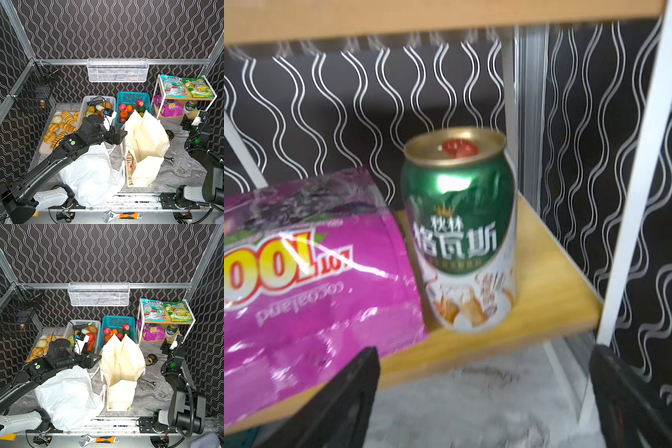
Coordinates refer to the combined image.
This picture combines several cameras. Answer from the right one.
[INFO] jaw alignment to the green can at pixel (461, 228): 0.4 in to the left, then 1.1 in up
[INFO] gripper approach offset of the purple packet at pixel (274, 272): 2.1 in
[INFO] required lateral move for the purple packet at pixel (274, 272): left
